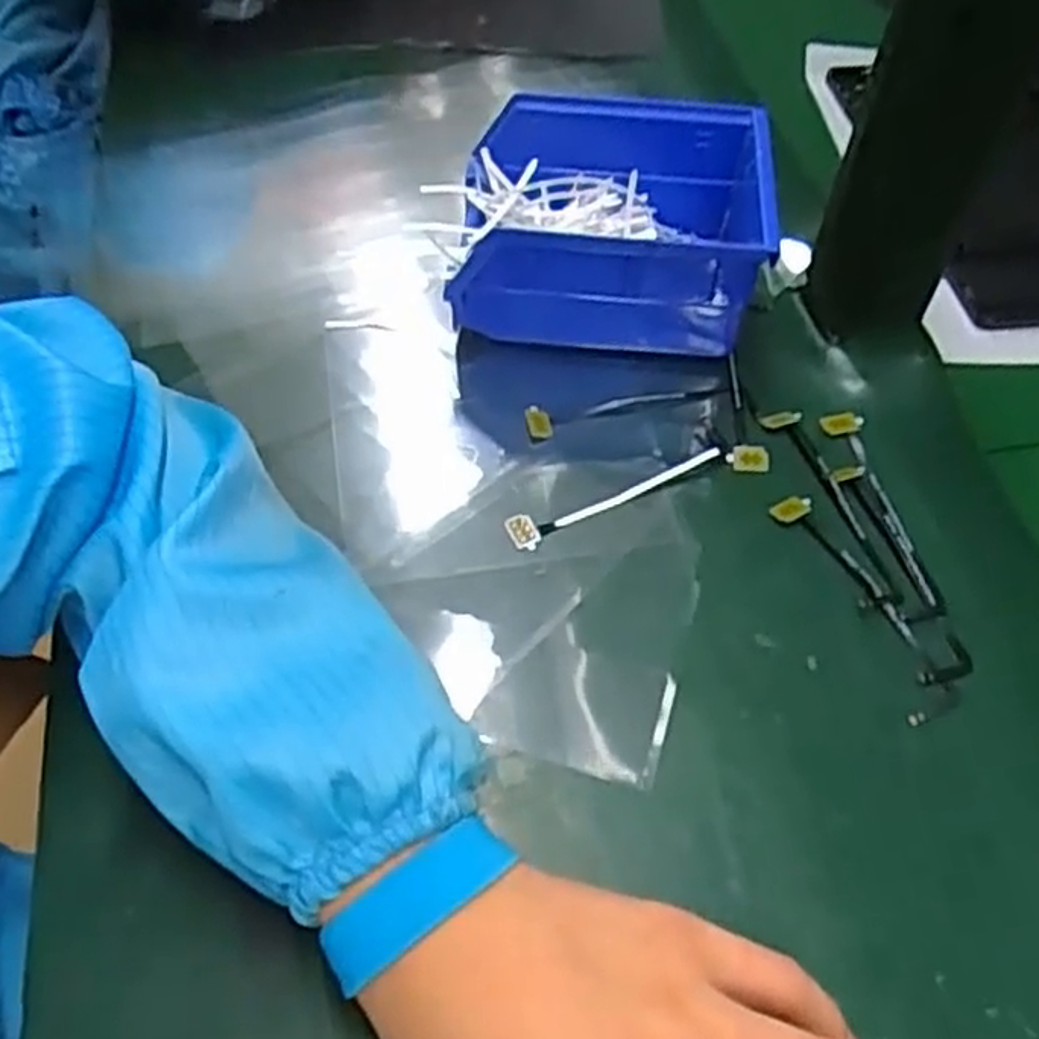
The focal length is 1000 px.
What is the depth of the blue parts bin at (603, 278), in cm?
46.9
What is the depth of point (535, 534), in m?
0.419
